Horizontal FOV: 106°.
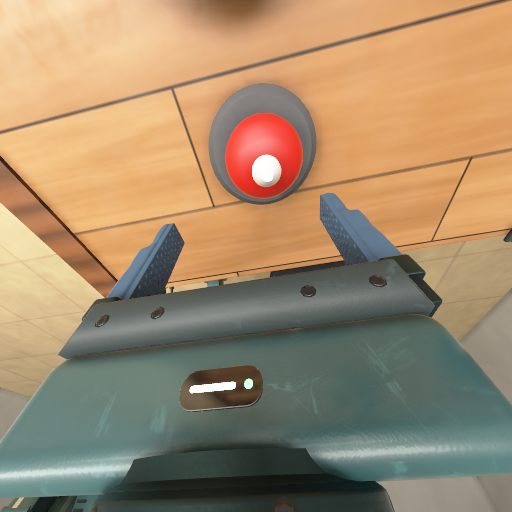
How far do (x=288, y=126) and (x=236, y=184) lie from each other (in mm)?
73

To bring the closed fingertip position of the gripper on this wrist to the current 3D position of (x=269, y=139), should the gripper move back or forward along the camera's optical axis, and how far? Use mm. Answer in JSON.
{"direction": "forward", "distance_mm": 24}

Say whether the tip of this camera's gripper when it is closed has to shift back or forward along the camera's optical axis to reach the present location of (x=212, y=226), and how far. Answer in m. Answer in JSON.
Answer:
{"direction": "forward", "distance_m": 0.142}

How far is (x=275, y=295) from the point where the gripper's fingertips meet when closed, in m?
0.10

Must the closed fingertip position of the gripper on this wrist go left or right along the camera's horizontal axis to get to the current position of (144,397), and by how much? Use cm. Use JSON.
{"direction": "left", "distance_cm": 1.9}

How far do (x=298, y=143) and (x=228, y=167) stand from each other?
0.239ft

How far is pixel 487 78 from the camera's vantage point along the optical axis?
0.633 ft

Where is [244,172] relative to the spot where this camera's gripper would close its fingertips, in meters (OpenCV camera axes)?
(-0.005, -0.055, 0.041)

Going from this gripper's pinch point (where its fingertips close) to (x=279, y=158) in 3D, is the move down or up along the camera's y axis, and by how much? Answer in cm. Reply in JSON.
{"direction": "up", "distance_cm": 6.5}

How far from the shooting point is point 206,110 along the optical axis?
203 mm

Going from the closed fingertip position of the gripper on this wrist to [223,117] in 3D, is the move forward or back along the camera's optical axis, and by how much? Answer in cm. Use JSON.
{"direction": "forward", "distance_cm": 4.6}

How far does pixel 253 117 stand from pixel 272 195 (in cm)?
7.4

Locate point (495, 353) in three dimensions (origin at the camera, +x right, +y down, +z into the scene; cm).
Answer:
(231.1, 94.1, 186.1)

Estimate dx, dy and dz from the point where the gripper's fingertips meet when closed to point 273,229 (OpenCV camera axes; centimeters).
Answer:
(3.4, -1.3, 14.8)

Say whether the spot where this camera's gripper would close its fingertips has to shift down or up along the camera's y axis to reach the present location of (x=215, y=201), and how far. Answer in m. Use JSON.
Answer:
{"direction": "up", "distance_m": 0.048}

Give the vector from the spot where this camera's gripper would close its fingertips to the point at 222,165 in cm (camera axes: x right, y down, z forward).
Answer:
(-3.2, -7.8, 7.5)

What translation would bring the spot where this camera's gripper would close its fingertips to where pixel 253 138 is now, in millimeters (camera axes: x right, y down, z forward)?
(5, -79, 24)

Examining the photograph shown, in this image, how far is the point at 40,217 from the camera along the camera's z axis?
10.62 inches

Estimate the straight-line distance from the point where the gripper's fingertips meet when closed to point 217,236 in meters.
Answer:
0.16

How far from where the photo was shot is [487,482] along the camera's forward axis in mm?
2171
